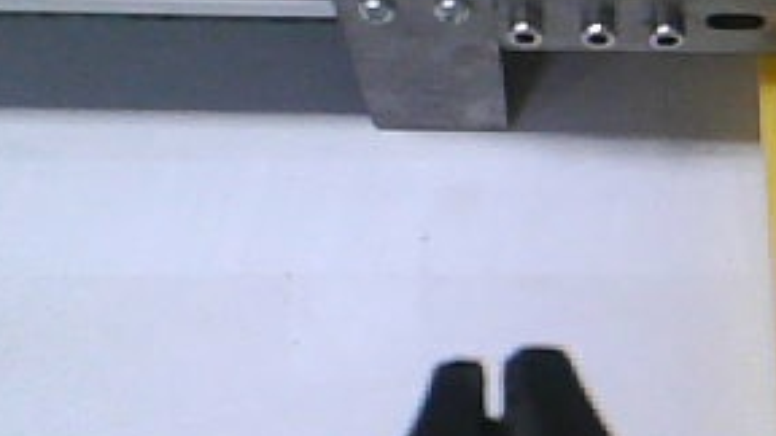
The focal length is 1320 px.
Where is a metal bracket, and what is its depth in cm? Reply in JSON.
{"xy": [424, 36], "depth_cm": 28.2}
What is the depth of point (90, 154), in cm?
32.9
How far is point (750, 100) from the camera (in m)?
0.328
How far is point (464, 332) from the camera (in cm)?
30.4
